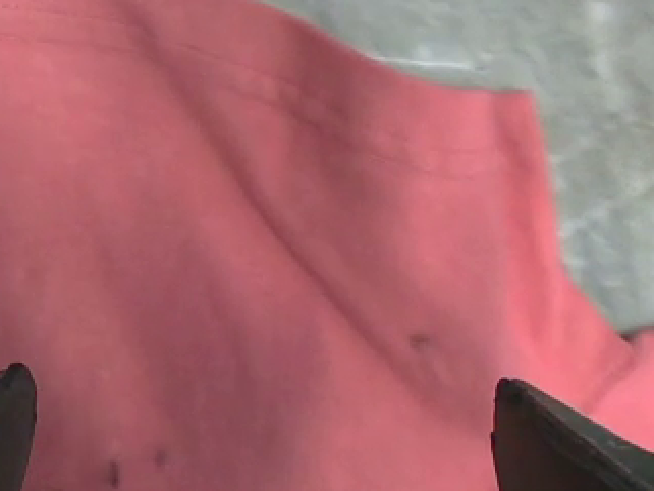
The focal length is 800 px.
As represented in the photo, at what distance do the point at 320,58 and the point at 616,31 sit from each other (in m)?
0.094

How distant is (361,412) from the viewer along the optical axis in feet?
0.748

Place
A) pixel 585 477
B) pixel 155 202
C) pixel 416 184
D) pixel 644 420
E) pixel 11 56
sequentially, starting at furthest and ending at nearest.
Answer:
1. pixel 644 420
2. pixel 416 184
3. pixel 155 202
4. pixel 11 56
5. pixel 585 477

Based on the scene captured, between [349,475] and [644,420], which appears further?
[644,420]

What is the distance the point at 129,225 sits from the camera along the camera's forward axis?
0.188m

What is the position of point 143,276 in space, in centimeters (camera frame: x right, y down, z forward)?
(-4.5, 0.8, 19.2)

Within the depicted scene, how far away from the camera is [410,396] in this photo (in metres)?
0.234

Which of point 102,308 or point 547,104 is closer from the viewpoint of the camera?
point 102,308

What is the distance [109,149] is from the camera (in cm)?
18.2

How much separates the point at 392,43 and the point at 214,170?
56 millimetres

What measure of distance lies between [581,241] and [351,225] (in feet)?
0.263

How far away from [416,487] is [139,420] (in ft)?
0.301

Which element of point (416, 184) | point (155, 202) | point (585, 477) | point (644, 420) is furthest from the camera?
point (644, 420)

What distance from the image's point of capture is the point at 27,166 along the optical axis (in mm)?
175

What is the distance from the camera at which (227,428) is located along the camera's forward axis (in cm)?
21.1

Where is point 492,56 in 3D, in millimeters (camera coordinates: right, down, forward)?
(44, -51, 221)

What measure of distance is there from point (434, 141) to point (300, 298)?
0.183ft

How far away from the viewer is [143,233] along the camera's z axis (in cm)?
19.0

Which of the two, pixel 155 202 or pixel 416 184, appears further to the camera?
pixel 416 184

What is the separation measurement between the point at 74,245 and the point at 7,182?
2.1cm

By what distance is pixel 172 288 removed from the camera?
0.196 m

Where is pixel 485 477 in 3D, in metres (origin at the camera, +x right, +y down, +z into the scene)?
(0.051, 0.074, 0.253)

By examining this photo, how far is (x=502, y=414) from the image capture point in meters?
0.144
